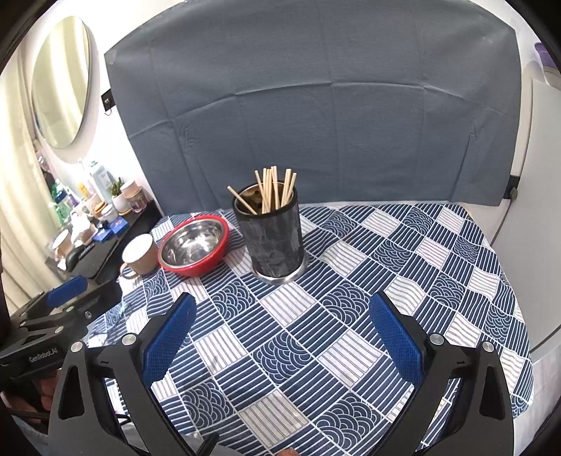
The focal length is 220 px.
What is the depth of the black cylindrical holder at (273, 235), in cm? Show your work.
Real size ≈ 9.4 cm
Edges: (245, 242), (301, 233)
Apparent size = √((301 − 245)² + (242 − 233)²) = 57 px
Depth = focal length × real size / apparent size = 220 × 9.4 / 57 = 36.3 cm
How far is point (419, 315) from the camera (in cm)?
29.7
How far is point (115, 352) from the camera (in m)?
0.06
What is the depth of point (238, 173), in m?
0.54
